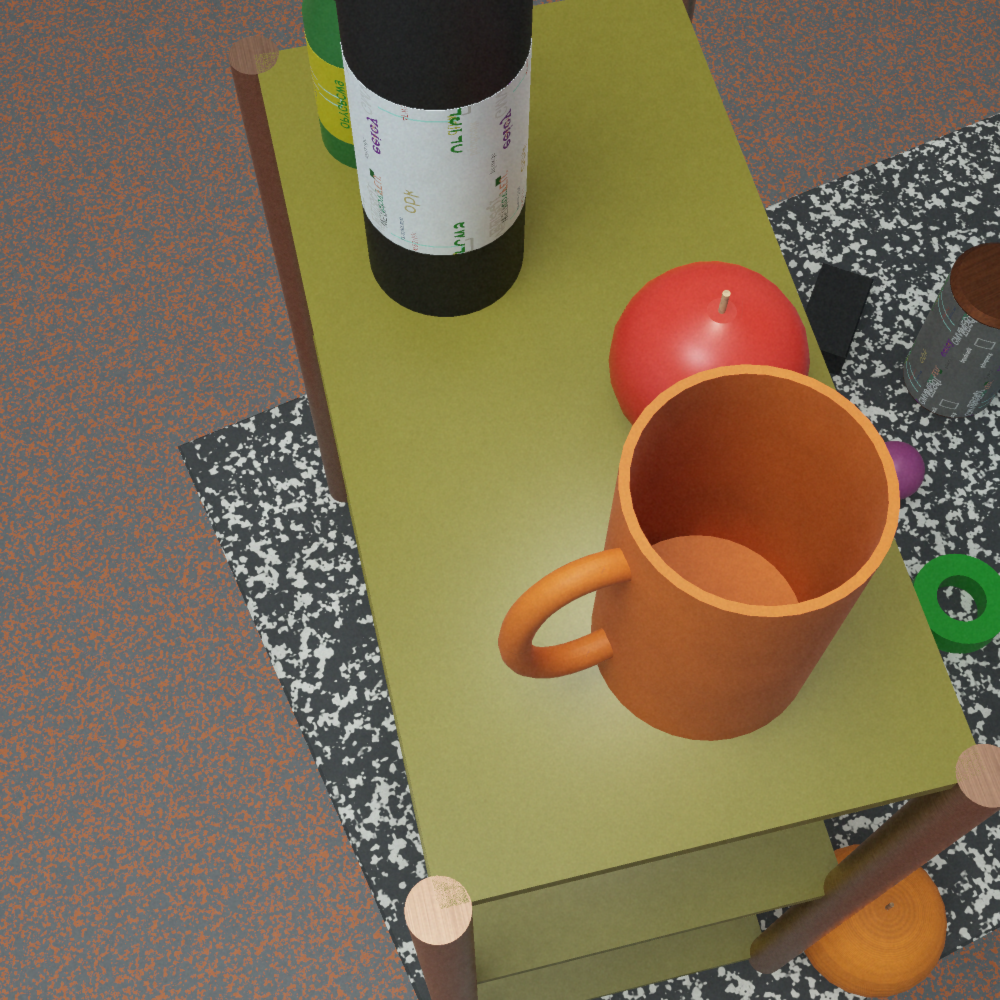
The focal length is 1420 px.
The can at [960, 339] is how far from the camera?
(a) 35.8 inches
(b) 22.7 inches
a
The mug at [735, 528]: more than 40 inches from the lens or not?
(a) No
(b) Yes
a
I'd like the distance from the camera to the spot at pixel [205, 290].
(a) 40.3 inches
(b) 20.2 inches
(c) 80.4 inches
c
